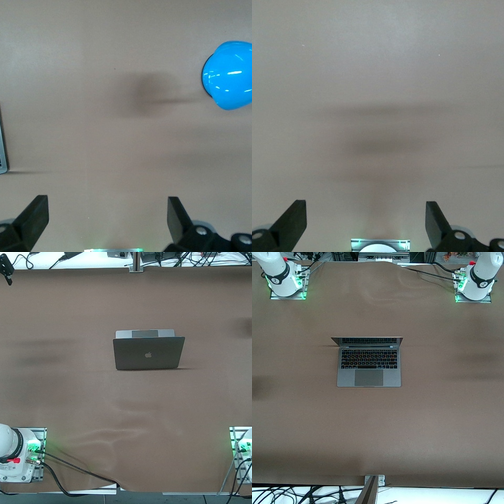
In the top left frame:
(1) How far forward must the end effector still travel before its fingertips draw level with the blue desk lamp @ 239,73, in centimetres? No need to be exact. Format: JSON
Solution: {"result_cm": 15}
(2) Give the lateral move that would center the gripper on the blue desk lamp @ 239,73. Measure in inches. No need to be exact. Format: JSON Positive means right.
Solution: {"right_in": 7}
